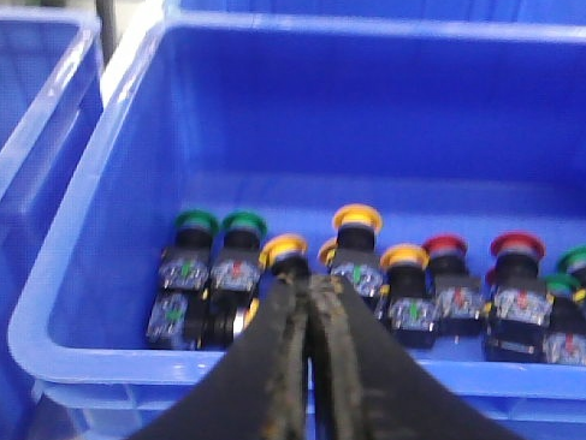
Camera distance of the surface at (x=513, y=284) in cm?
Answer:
Looks like 41.1 cm.
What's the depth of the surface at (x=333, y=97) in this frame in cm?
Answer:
Depth: 50.6 cm.
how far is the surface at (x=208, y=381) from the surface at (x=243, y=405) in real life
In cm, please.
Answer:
That's roughly 1.0 cm.
